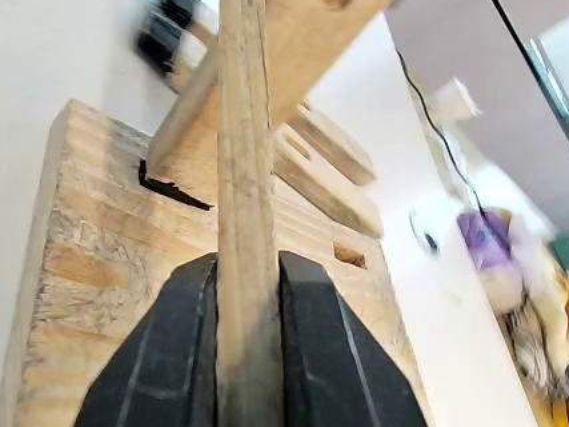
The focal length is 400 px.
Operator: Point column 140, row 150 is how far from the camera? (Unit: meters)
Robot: 0.184 m
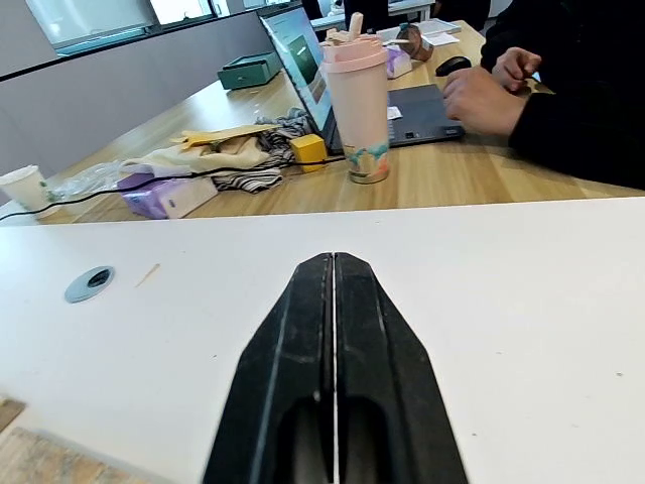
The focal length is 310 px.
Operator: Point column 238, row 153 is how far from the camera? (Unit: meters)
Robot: 0.512 m
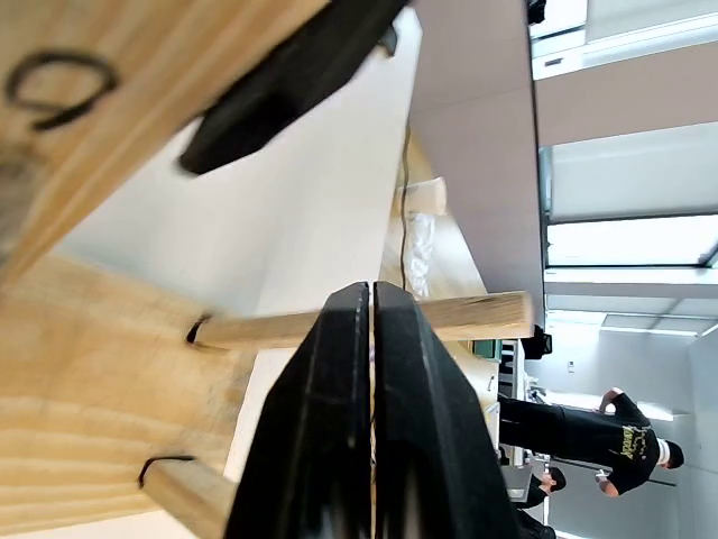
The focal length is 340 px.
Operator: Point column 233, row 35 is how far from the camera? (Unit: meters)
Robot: 0.069 m
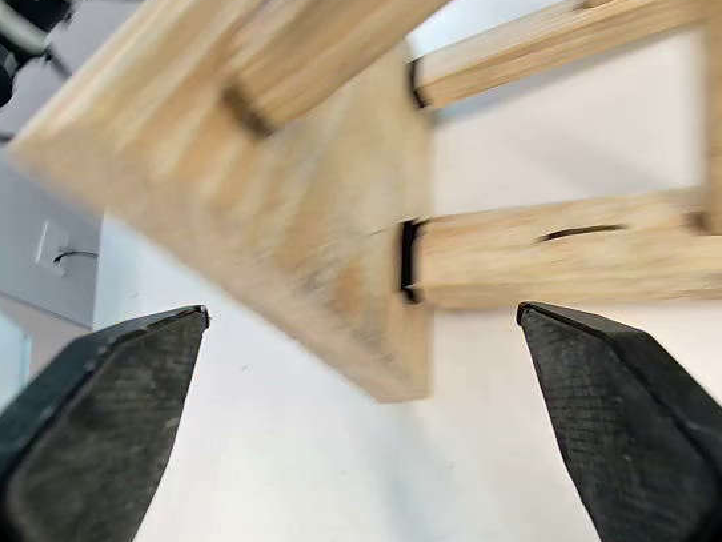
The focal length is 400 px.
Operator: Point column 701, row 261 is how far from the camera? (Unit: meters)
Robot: 0.120 m
